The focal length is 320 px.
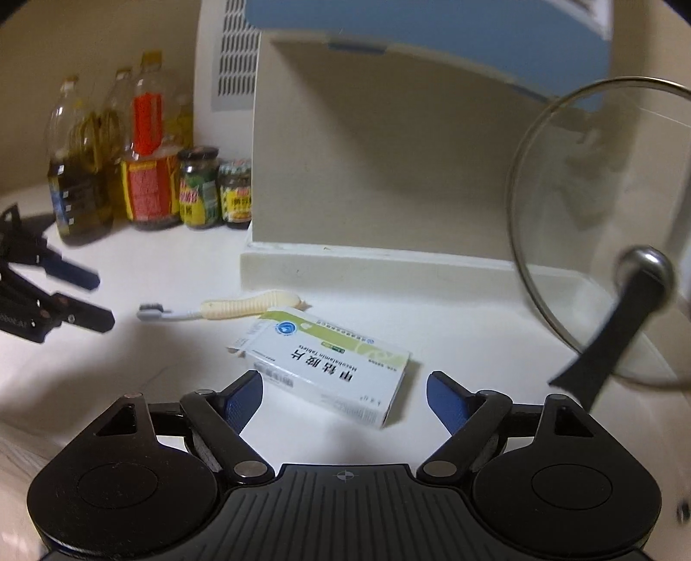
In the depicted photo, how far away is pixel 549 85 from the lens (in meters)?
0.177

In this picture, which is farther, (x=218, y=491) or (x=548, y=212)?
(x=548, y=212)

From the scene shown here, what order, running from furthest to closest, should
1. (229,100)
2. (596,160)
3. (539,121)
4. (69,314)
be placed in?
(229,100), (596,160), (539,121), (69,314)

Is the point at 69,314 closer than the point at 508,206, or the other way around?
the point at 69,314

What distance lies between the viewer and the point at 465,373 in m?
0.288

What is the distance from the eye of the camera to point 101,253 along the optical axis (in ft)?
1.276

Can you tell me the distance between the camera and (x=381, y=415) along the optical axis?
22.2 cm

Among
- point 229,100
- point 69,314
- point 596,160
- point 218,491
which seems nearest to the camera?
point 218,491

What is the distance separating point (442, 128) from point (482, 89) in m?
0.060

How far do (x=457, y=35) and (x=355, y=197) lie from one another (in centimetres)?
18.4

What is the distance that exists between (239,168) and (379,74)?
264mm

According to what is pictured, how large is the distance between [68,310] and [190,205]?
0.328m

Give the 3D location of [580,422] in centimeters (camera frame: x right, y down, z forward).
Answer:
(6.5, 3.4, 6.6)

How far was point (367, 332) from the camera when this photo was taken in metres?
0.322

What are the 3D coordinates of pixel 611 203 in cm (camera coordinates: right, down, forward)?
(37.3, -13.3, 32.0)

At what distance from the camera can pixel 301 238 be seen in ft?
1.082

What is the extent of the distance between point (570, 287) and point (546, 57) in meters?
0.326

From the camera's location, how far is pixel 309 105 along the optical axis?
0.250m

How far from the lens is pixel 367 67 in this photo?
22.9cm

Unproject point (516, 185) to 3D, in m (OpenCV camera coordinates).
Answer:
(0.181, -0.119, 0.288)

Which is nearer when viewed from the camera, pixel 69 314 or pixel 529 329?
pixel 69 314

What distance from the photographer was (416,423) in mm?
239

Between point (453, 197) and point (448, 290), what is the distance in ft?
0.361
